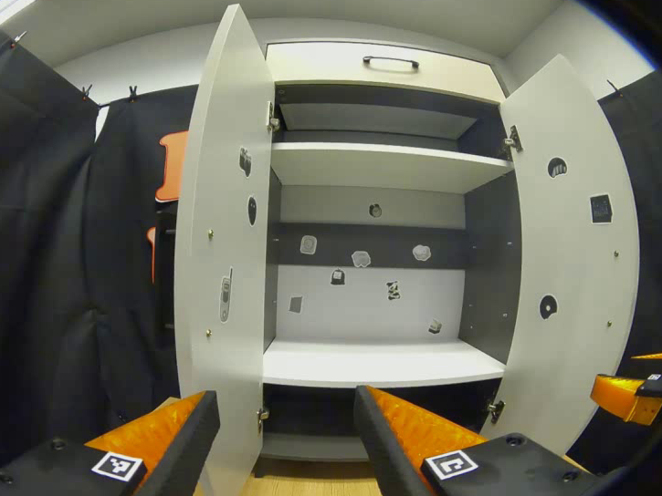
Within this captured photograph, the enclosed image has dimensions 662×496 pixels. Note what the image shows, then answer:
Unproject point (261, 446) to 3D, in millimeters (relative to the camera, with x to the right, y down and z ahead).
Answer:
(-115, 435, 429)

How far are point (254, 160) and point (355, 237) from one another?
415mm

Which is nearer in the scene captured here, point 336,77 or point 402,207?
point 336,77

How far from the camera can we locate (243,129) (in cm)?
32.3

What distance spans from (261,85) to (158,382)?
1106 millimetres

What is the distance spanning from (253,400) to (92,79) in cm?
204.7

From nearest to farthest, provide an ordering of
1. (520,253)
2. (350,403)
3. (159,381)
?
1. (520,253)
2. (350,403)
3. (159,381)

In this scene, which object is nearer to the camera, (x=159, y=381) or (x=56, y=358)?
(x=56, y=358)

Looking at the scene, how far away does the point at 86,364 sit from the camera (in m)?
0.676

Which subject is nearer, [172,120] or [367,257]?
[367,257]

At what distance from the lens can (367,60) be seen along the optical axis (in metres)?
0.500

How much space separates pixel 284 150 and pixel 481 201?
487 mm

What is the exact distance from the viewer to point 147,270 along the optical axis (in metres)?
0.880

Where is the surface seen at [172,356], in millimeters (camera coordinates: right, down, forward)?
(-549, 441, 852)

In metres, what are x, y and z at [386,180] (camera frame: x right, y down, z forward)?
(0.142, -0.188, 0.700)

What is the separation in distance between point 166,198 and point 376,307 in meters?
0.819

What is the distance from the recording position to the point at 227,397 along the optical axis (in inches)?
10.90

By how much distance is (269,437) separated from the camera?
473 mm

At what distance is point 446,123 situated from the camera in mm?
669

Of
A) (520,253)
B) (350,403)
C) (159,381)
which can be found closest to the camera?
(520,253)

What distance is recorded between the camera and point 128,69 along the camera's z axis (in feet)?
3.447

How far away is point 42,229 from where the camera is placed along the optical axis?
60.6 cm

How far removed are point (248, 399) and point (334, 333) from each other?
391 millimetres
